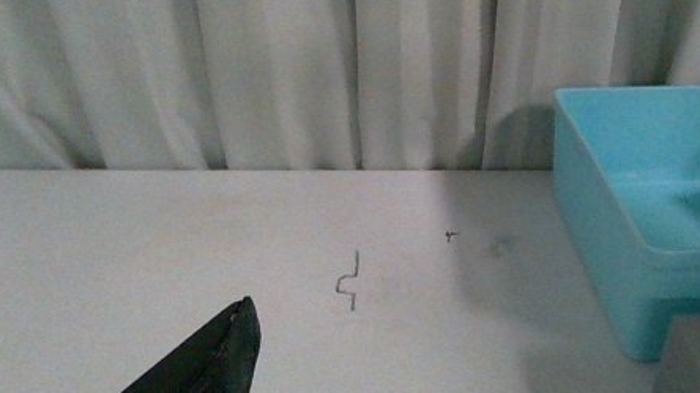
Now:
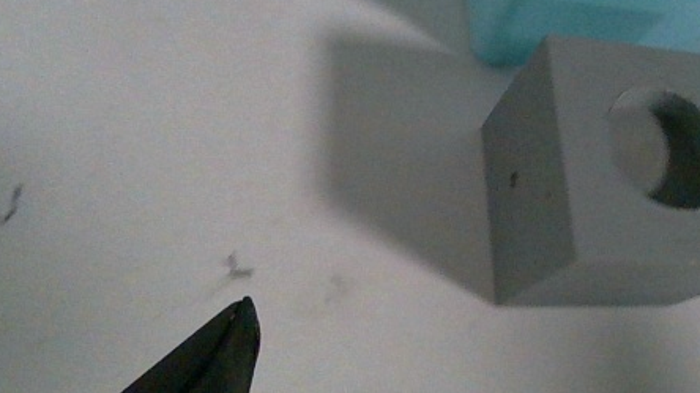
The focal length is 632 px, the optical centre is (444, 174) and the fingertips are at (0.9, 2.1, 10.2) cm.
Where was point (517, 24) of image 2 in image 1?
[651, 323]
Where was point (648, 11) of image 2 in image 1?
out of view
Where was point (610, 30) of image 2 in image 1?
out of view
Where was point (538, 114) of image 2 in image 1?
[686, 373]
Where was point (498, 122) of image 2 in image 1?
out of view
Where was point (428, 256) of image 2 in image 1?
out of view
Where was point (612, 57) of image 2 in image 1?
out of view
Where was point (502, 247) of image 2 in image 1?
out of view
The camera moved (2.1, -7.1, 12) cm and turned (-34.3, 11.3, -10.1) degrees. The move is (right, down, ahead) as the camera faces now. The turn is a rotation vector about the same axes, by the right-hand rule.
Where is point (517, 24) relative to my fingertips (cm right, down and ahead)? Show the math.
Same point in image 1: (651, 323)
Lens distortion: small
Without the rotation = (651, 323) rotated by (34.3, -11.3, 10.1) degrees = (526, -43)
Parallax in y = -43 - 24 = -67 px
Pixels from centre = -43 - 174 = -217 px
Depth = (focal length * move down - pixels from centre * move ahead) / parallax = (632 * (-7.1) - (-217) * 12) / (-67) = (-4487.2 - (-2604)) / (-67) = -1883.2 / (-67) = 28.1 cm
Right of the camera = (x - centre x) * depth / focal length = (517 - 444) * 28.1 / 632 = 3.2 cm
Down from the camera = (y - centre y) * depth / focal length = (24 - 174) * 28.1 / 632 = -6.7 cm
Offset = (right, down, depth) - fingertips = (3.2, -6.7, 28.1) - (0.9, 2.1, 10.2) = (2.3, -8.8, 17.9) cm
Between the fingers? no
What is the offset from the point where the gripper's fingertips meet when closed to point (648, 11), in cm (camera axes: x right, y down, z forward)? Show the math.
Same point in image 1: out of view, so can't triangulate
Estimated depth ~ 28.3 cm
Right of the camera = (x - centre x) * depth / focal length = (648 - 444) * 28.3 / 632 = 9.1 cm
Down from the camera = (y - centre y) * depth / focal length = (11 - 174) * 28.3 / 632 = -7.3 cm
Offset = (right, down, depth) - fingertips = (9.1, -7.3, 28.3) - (0.9, 2.1, 10.2) = (8.2, -9.4, 18.1) cm
Between the fingers? no
